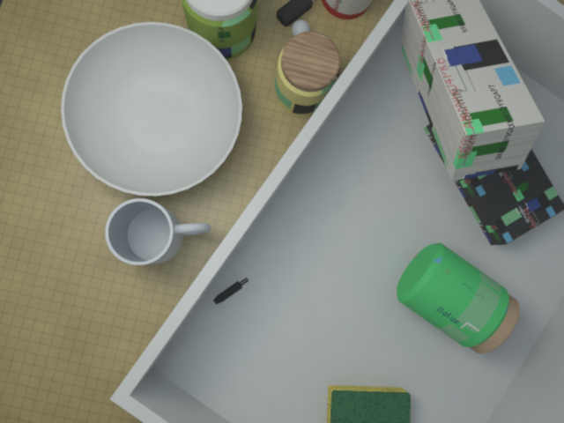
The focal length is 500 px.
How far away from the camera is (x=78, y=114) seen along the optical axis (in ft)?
1.879

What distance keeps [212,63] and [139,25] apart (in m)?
0.090

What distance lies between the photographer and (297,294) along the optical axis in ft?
2.000

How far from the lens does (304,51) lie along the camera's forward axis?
0.535 meters

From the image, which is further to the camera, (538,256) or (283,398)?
(538,256)

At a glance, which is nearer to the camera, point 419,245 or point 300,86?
point 300,86

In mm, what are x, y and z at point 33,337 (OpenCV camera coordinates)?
(-289, 147, 584)

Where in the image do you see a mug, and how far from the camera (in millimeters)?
[146, 232], 601 millimeters

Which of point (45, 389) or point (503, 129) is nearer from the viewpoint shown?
point (503, 129)

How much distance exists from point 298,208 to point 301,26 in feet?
0.735

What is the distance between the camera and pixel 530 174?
606 millimetres

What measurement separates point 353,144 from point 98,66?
0.319m

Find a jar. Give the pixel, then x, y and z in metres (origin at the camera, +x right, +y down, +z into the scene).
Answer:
[458,299], at (0.191, 0.095, 0.541)

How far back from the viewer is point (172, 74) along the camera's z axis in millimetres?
614

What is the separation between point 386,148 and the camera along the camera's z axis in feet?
2.081

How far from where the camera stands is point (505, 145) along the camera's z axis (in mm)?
452

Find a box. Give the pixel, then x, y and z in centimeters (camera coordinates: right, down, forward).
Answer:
[469,87], at (17.0, -11.3, 45.5)

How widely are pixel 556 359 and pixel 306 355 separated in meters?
0.287

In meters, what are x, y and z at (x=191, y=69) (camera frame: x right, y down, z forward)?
(-0.109, -0.172, 0.607)

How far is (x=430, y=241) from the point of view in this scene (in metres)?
0.628
